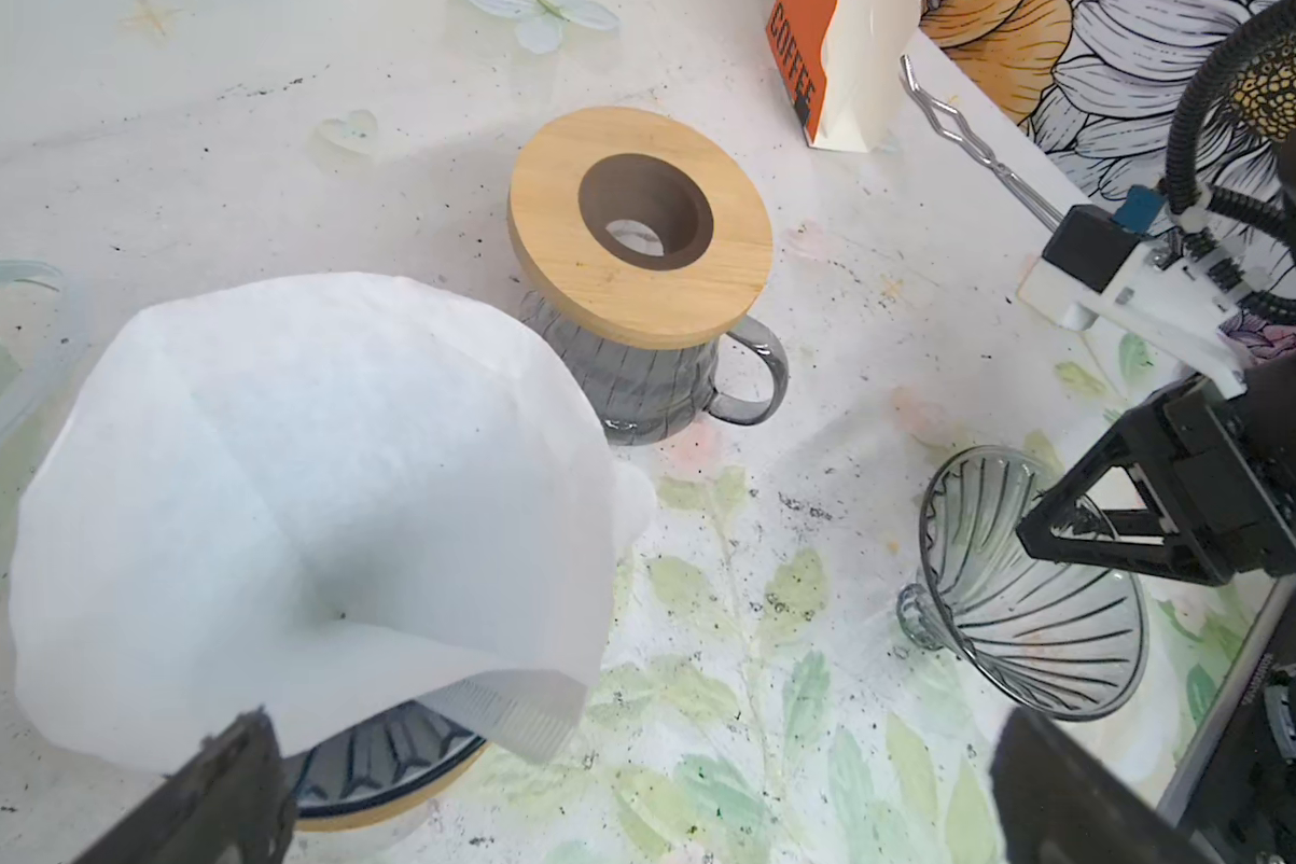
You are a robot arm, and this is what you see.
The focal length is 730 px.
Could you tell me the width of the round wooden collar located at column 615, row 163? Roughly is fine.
Somewhere near 0.12 m.
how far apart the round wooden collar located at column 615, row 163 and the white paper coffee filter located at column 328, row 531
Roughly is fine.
About 0.20 m, straight-line.
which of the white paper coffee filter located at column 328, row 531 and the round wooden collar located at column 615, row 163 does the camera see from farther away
The round wooden collar.
